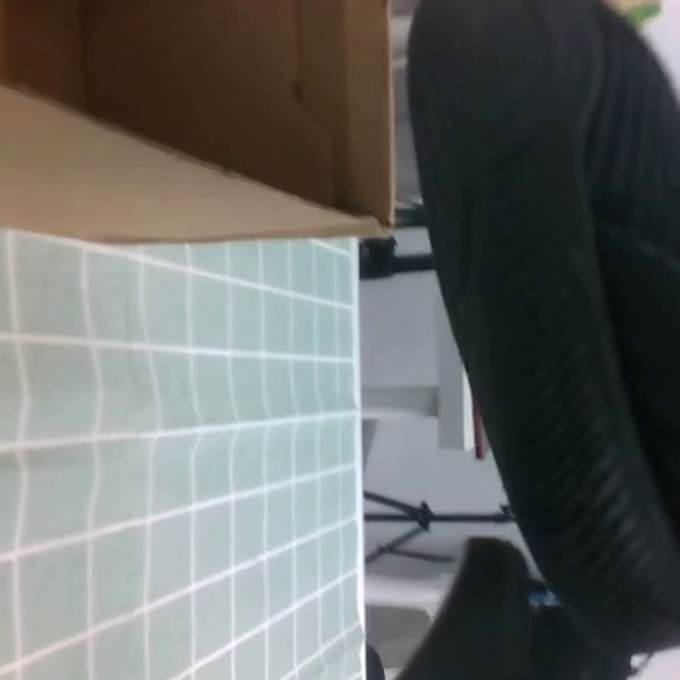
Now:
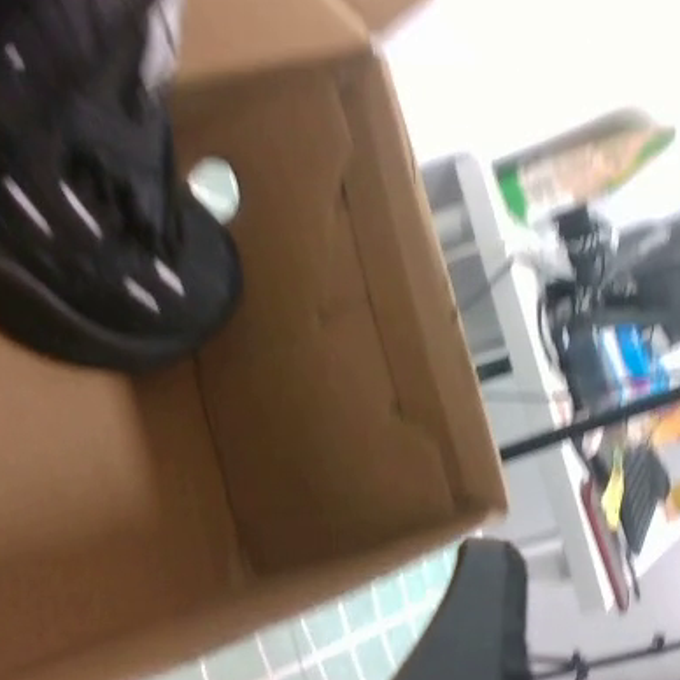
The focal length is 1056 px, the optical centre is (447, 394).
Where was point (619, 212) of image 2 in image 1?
hidden
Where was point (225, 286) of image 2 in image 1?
out of view
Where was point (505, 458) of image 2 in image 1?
[406, 263]
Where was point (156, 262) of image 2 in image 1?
out of view
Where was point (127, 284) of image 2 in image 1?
out of view
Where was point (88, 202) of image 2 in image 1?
out of view
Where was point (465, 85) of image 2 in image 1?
out of view
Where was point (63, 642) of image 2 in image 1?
out of view
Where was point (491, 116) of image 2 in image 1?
out of view
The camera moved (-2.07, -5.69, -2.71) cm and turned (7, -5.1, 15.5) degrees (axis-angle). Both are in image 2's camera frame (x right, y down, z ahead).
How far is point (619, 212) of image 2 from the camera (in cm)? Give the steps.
Match in image 1: hidden, so can't triangulate
Estimated depth ≈ 158.4 cm
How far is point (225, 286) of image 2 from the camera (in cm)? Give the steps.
Match in image 1: out of view, so can't triangulate
Estimated depth ≈ 40.1 cm
